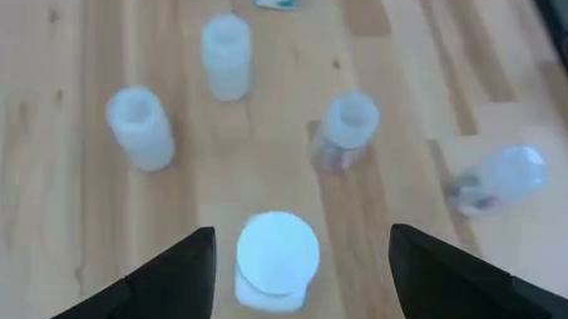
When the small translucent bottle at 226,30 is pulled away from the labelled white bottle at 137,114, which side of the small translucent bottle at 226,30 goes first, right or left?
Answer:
right
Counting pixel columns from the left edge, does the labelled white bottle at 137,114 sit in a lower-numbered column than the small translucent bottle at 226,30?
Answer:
yes
